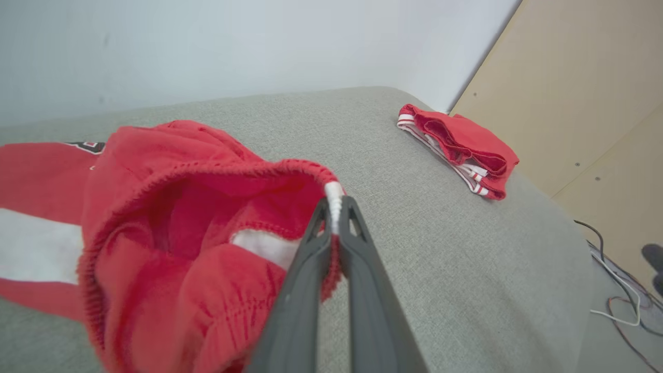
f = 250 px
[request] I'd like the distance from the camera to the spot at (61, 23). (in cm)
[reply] The depth is 28.1cm.
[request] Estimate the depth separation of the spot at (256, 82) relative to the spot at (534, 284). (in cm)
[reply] The gap is 26.0cm.
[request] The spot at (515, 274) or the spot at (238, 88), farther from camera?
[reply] The spot at (238, 88) sits farther back.
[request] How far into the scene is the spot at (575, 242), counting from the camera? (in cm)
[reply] 32.4cm or so.
